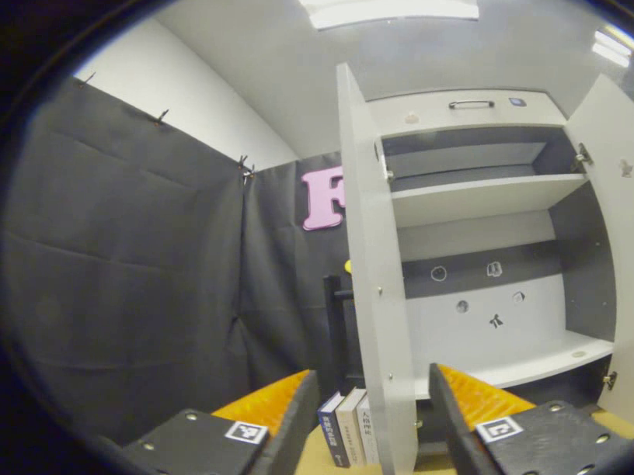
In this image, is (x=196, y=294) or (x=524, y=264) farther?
(x=196, y=294)

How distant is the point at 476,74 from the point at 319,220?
1.839 meters

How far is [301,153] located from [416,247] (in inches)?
97.58

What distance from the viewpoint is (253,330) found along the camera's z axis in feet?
3.274

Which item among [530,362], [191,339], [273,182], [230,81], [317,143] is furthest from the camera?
[317,143]

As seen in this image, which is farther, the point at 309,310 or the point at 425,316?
the point at 309,310

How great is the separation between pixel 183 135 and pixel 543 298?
1.544m

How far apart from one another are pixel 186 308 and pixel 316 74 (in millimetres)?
2057

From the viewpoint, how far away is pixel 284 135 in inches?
98.29

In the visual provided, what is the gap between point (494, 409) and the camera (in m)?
0.056

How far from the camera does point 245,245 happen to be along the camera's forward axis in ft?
3.653

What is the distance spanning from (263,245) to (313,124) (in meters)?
1.827

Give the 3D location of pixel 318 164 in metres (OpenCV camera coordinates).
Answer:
(-0.002, -0.368, 1.073)

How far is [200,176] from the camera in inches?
42.17

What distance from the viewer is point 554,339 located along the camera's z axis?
1.241 feet

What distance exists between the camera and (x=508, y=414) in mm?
49

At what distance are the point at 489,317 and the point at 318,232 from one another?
71.9 cm

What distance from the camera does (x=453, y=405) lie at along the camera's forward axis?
0.228 ft

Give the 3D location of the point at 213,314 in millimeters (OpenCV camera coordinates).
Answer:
(-463, 362, 966)

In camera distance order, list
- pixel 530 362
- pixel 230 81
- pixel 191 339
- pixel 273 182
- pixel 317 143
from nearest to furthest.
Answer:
pixel 530 362 → pixel 191 339 → pixel 273 182 → pixel 230 81 → pixel 317 143

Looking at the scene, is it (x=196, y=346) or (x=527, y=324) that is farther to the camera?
(x=196, y=346)

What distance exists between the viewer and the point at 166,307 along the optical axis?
78.2cm

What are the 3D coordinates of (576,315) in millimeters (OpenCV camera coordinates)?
(624, 216, 328)
